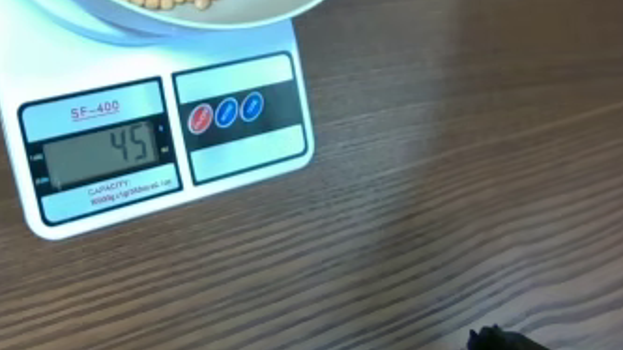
pixel 167,72 depth from viewpoint - 278 millimetres.
pixel 397,60 distance from viewpoint - 380 millimetres.
pixel 309,109 depth estimate - 345 millimetres.
range to pixel 326,75 - 352 millimetres.
pixel 492,85 range from camera - 420 millimetres.
pixel 244,2 depth (from camera) - 264 millimetres.
straight-line distance pixel 397,60 to pixel 86,330 - 236 millimetres.
pixel 86,330 camera depth - 274 millimetres.
